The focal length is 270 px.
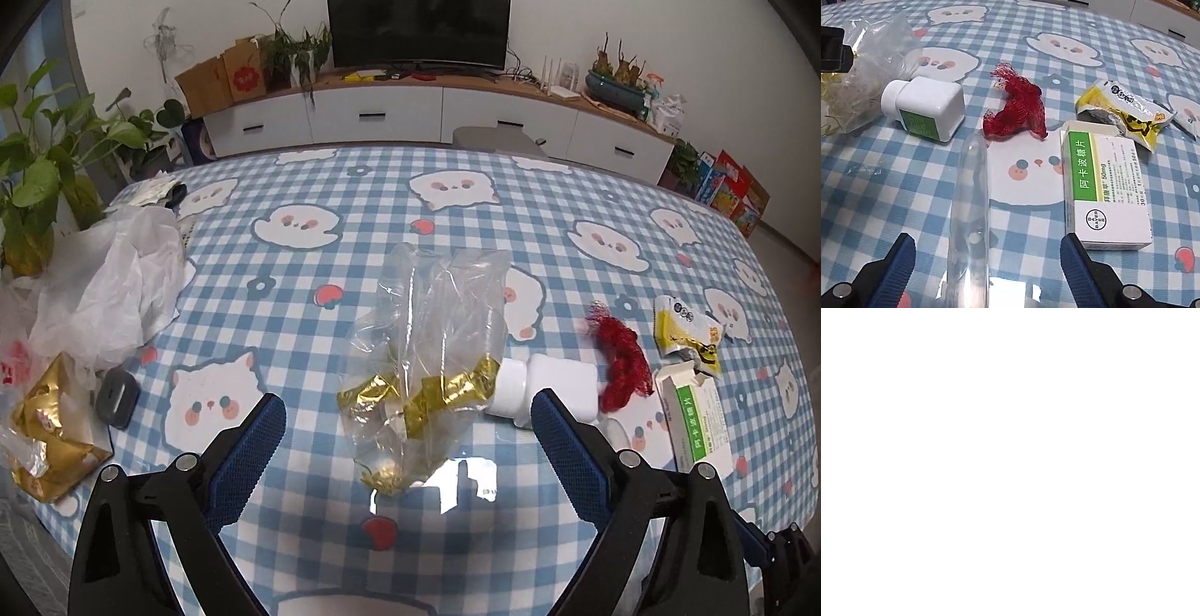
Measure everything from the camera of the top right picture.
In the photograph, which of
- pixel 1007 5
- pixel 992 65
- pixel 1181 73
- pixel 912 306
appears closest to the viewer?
pixel 912 306

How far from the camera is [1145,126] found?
233 mm

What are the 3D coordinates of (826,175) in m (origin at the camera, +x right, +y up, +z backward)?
(-0.165, -0.017, -0.196)

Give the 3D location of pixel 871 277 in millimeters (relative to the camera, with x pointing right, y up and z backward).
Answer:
(-46, -41, -74)

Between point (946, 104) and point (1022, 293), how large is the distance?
0.148m

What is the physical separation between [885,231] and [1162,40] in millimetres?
524

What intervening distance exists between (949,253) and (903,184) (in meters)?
0.069

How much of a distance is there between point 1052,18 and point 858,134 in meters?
0.344

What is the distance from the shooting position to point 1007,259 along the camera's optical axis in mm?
170

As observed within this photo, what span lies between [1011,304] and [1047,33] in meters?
0.347

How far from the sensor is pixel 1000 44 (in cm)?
33.0

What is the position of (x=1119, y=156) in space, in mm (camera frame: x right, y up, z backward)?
(87, -1, -200)

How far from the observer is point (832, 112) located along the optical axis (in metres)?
0.187

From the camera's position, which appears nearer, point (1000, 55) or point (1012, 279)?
point (1012, 279)

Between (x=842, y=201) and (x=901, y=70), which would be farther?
(x=901, y=70)

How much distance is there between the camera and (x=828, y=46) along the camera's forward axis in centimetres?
10.0

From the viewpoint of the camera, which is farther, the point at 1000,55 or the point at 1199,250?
the point at 1000,55

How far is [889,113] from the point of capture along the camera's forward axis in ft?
0.705

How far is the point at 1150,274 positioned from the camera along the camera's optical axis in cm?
16.6

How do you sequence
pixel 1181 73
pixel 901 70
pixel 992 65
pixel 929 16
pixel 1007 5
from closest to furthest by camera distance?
pixel 901 70 < pixel 992 65 < pixel 1181 73 < pixel 929 16 < pixel 1007 5

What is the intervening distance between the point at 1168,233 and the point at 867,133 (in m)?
0.285

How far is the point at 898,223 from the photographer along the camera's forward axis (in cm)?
17.8

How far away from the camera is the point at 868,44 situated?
0.599 ft
